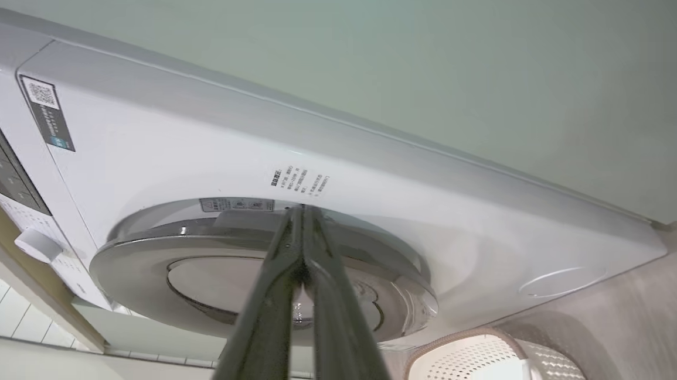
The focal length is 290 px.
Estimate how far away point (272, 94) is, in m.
0.234
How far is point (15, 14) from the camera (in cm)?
19.4
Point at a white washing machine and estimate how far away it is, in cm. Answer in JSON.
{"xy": [141, 156], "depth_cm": 25.6}
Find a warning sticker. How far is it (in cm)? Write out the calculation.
Location: (295, 178)
Edges: (273, 173), (327, 186)
Apparent size = √((327 - 273)² + (186 - 173)²) = 56 px
Actual size ≈ 5.1 cm
Distance = focal length × actual size / apparent size = 290 × 5.1 / 56 = 26.4 cm
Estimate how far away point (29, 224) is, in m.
0.389
